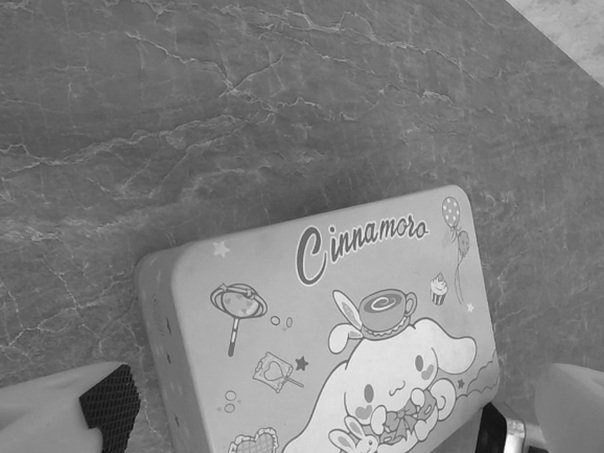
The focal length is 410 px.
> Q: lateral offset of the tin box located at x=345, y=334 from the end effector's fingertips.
right by 5 mm
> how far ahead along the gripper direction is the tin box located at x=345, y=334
71 mm
